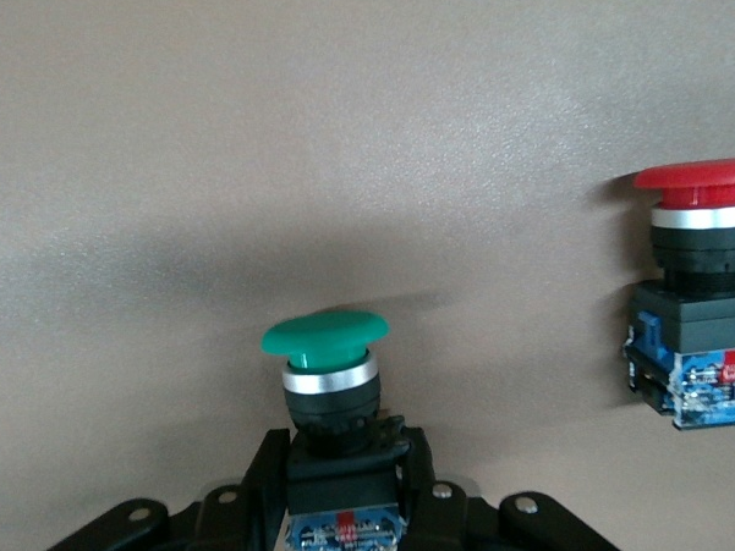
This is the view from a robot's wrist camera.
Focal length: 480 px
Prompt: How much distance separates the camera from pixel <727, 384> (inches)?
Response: About 5.2 in

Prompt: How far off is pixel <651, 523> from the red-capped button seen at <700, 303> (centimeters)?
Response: About 9.3 cm

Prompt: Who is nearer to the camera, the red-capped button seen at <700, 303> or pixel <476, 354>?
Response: The red-capped button seen at <700, 303>

